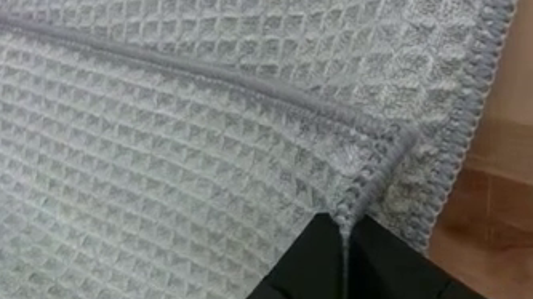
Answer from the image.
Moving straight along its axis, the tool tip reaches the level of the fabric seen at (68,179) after 6 centimeters.
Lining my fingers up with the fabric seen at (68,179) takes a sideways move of 9 centimeters to the left.
